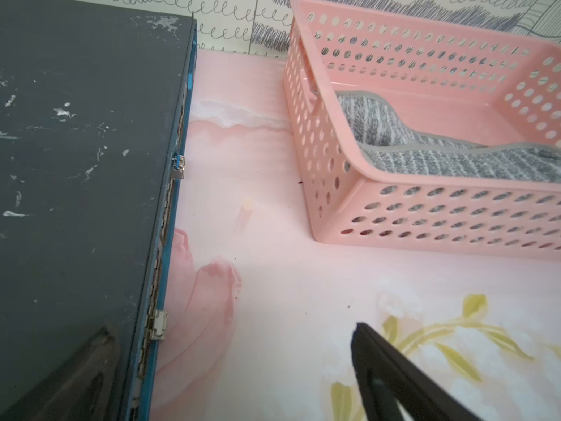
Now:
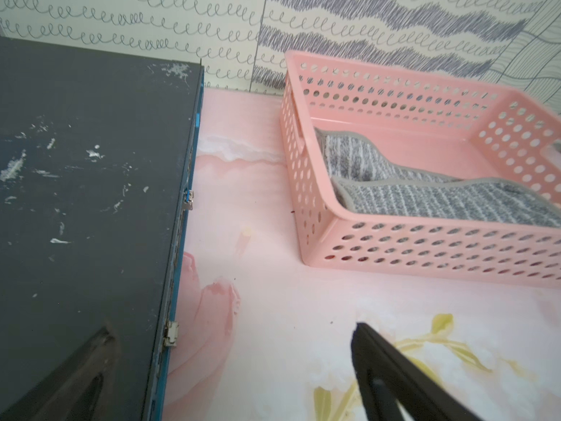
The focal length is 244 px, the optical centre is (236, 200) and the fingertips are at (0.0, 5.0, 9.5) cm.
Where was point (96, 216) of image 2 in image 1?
[62, 184]
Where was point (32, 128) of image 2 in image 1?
out of view
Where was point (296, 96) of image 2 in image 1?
[306, 44]
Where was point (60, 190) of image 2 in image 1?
[19, 153]
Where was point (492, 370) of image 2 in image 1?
[533, 357]
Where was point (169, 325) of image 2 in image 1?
[156, 315]
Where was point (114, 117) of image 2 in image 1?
[88, 72]
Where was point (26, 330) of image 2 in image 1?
out of view
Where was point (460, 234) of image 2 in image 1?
[508, 200]
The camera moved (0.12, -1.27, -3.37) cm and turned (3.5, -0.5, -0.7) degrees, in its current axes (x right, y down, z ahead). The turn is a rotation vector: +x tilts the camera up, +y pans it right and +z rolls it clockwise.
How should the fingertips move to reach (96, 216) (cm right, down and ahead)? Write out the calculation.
Same point in image 1: (62, 184)
Lens distortion: small
Corrected for the turn = (62, 184) rotated by (-3.5, 0.5, 0.7) degrees = (66, 197)
Shift in x = 66 - 96 = -30 px
Pixels from centre = 66 - 236 = -170 px
Depth = (focal length * move right - pixels from centre * move ahead) / shift = (244 * 0.12 - (-170) * (-3.37)) / (-30) = (29.28 - 572.9) / (-30) = -543.62 / (-30) = 18.1 cm
Right of the camera = (x - centre x) * depth / focal length = (96 - 236) * 18.1 / 244 = -10.4 cm
Down from the camera = (y - centre y) * depth / focal length = (216 - 200) * 18.1 / 244 = 1.2 cm
From the fingertips = (right, down, depth) - fingertips = (-10.4, 1.2, 18.1) - (0.0, 5.0, 9.5) = (-10.4, -3.8, 8.6) cm
Would closing now pinch that exact spot? no
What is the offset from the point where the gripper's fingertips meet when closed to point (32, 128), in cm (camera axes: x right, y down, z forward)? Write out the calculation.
Same point in image 1: out of view, so can't triangulate
Depth ≈ 23.1 cm
Right of the camera ≈ -19.4 cm
Down from the camera ≈ -6.4 cm
From the fingertips = (right, down, depth) - fingertips = (-19.4, -6.4, 23.1) - (0.0, 5.0, 9.5) = (-19.4, -11.4, 13.6) cm
Would closing now pinch that exact spot? no
